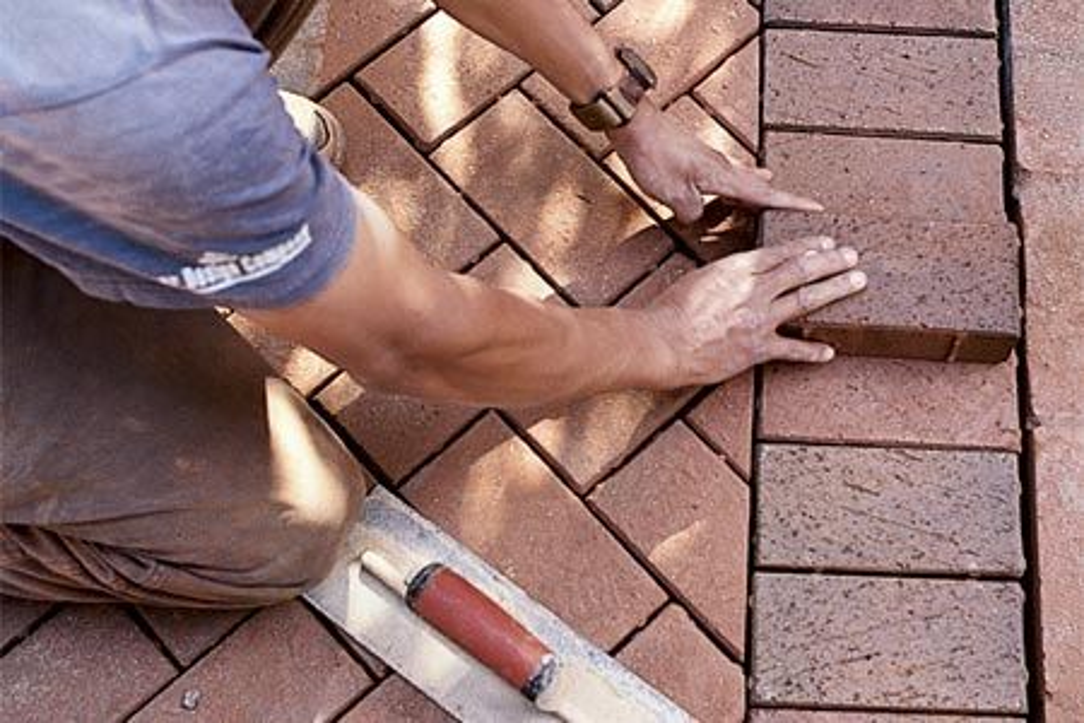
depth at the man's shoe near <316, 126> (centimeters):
201
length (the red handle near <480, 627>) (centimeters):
13
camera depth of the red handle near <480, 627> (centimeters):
180
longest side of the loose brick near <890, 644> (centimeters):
20
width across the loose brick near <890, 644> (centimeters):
10
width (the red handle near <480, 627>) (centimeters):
4
